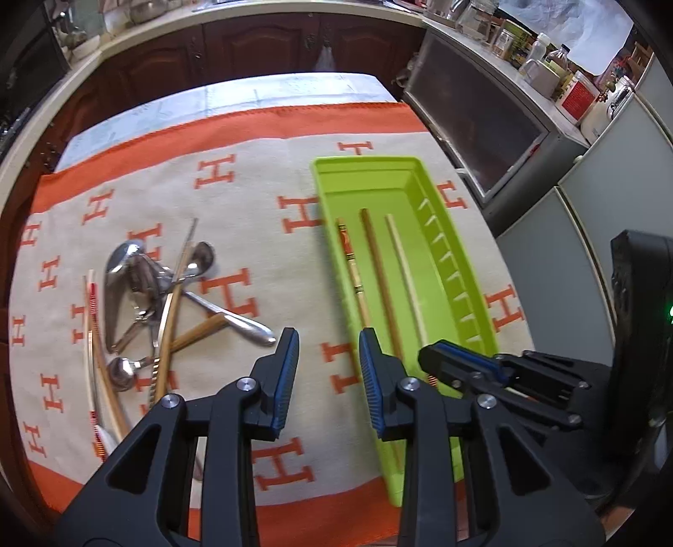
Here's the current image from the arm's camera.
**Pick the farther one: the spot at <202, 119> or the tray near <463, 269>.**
The spot at <202, 119>

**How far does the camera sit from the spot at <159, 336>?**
18.0 cm

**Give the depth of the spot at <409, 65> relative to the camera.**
71.8 cm

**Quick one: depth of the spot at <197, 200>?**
24.2 cm

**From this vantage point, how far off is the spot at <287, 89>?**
36.0 cm

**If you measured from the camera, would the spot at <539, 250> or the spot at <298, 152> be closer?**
The spot at <298, 152>

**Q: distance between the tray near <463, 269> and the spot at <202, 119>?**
37.9 cm

